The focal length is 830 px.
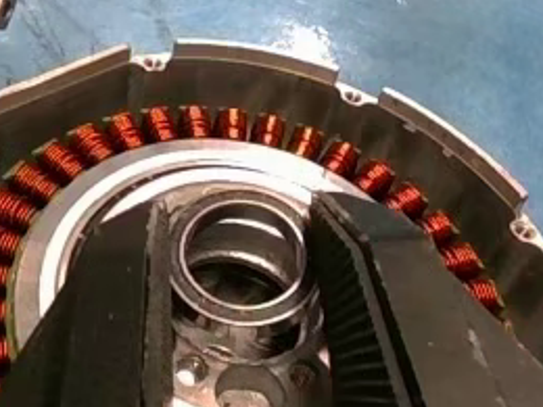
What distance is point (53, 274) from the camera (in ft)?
0.35

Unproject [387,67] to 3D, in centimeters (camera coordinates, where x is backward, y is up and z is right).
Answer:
(-20.2, 3.3, 2.8)

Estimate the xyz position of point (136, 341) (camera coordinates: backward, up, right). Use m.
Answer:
(-0.074, -0.012, -0.012)

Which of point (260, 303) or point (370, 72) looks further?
point (370, 72)

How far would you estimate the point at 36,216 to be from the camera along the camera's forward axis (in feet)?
0.37

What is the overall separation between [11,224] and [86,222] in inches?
0.42

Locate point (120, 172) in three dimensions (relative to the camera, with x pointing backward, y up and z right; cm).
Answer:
(-12.1, 0.5, -2.2)

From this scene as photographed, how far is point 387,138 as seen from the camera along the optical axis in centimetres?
13.8

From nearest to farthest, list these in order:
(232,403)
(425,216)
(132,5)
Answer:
(232,403)
(425,216)
(132,5)

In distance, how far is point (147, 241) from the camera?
9.1 cm

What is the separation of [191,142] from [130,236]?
39mm

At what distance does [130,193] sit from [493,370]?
0.06 m

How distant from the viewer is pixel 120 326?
7.6 cm

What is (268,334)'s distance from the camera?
3.93 inches

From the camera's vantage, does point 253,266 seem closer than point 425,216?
Yes

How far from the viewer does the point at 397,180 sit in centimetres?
13.7

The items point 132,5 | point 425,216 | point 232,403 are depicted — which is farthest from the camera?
point 132,5

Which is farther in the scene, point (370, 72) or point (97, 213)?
point (370, 72)

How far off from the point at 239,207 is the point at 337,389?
0.092ft

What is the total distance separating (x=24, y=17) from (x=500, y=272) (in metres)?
0.12

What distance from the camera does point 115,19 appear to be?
7.42 inches

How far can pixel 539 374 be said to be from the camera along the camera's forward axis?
74 mm
